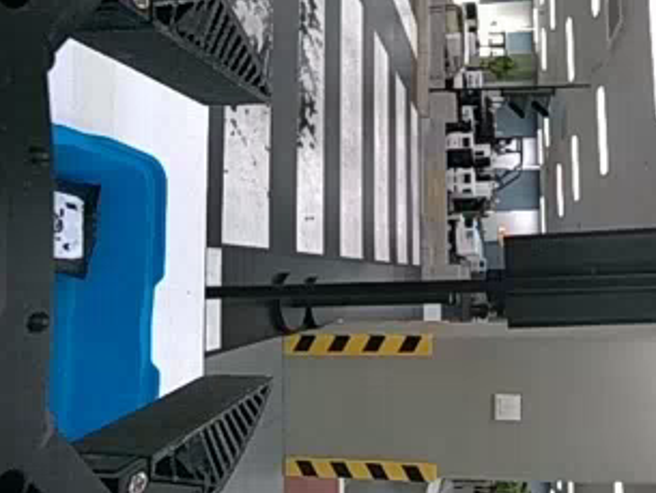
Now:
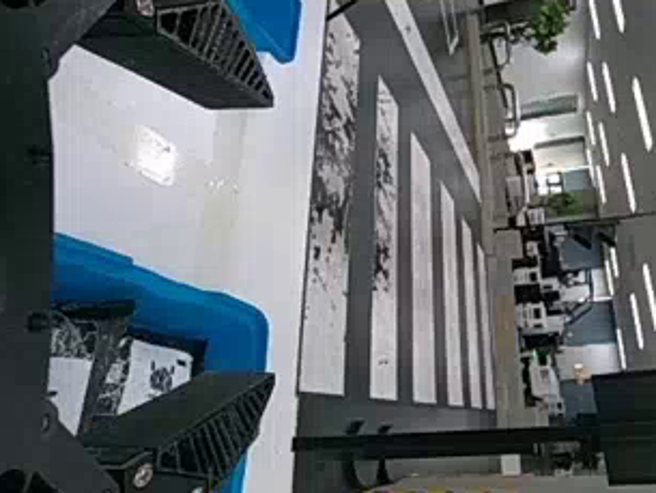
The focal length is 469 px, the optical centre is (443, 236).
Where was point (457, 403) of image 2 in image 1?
[383, 259]
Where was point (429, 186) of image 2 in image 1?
[360, 34]
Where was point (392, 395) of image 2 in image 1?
[318, 249]
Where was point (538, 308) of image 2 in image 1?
[469, 173]
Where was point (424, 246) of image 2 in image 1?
[354, 102]
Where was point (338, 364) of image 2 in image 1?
[262, 219]
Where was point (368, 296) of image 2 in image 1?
[293, 152]
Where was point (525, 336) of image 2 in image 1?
[454, 200]
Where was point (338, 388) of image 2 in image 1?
[263, 242]
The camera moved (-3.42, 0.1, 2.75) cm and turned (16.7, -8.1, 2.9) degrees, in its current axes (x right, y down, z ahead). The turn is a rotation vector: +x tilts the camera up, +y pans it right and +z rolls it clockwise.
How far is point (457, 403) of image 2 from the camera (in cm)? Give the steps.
Match in image 1: (383, 259)
Lens distortion: small
Without the rotation = (383, 259) rotated by (-16.7, 8.1, -2.9) degrees = (453, 403)
Disparity in x = 453 - 457 = -4 px, too small to triangulate
Estimated depth ~ 433.9 cm
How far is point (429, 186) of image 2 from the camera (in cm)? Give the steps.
Match in image 1: (360, 34)
Lens distortion: small
Without the rotation = (360, 34) rotated by (-16.7, 8.1, -2.9) degrees = (425, 186)
Disparity in x = 425 - 429 = -4 px, too small to triangulate
Estimated depth ~ 440.4 cm
